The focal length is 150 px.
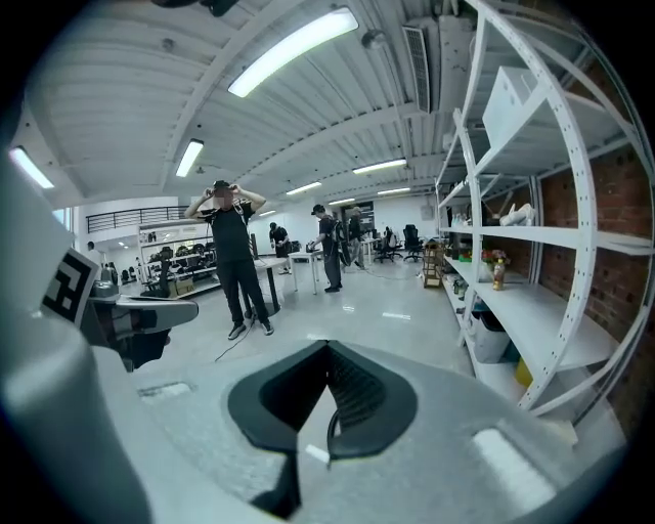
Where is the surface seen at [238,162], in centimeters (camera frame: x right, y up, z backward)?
(-188.0, 217.9, -267.0)

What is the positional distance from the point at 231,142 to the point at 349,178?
3.423m

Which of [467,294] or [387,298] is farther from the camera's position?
[387,298]

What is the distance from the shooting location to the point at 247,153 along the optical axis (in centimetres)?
242.3

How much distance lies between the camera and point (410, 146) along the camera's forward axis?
8.936 feet

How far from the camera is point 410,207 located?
15.356 ft

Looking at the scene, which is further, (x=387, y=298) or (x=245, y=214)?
(x=387, y=298)

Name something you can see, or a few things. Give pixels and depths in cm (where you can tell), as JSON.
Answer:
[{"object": "white box", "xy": [514, 97]}, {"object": "tabletop", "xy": [271, 263], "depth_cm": 198.5}, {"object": "pale bin", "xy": [490, 339]}, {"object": "small bottle", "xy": [498, 273]}, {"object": "white shelf rack", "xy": [548, 241]}, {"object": "person", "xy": [236, 269], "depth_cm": 143.3}]

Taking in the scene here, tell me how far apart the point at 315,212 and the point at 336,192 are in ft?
9.326

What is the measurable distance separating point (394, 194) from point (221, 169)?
5046mm

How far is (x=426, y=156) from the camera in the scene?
3.012 metres

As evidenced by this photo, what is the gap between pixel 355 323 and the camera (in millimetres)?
1701

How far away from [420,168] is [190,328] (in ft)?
20.550

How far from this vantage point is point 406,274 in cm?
322.9

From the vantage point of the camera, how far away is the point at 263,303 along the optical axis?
165.0cm

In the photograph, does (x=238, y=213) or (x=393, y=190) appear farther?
(x=393, y=190)

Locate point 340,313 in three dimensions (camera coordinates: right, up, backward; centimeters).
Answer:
(16.5, -64.1, -197.2)

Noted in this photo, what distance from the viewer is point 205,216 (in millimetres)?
1233
